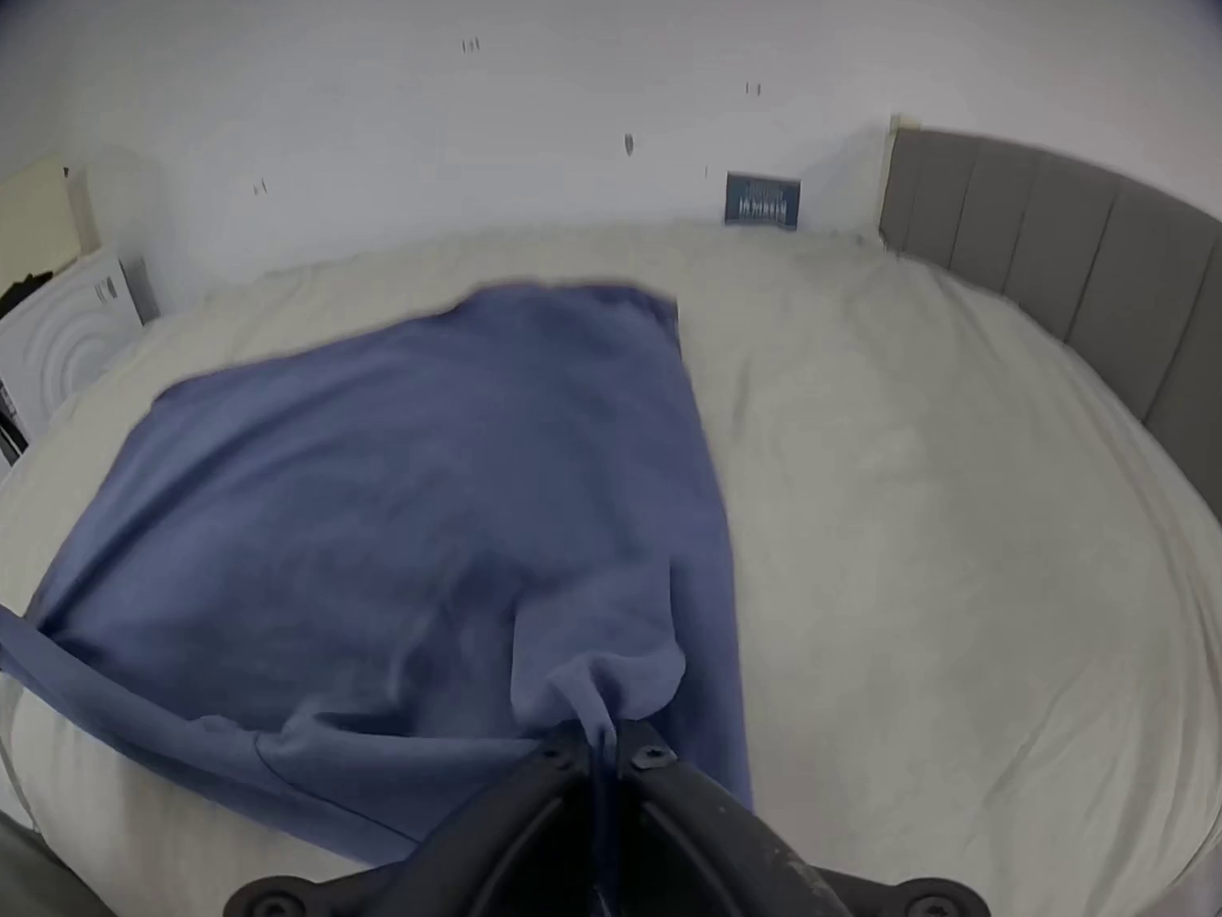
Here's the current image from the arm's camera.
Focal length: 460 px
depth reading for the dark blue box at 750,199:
34 inches
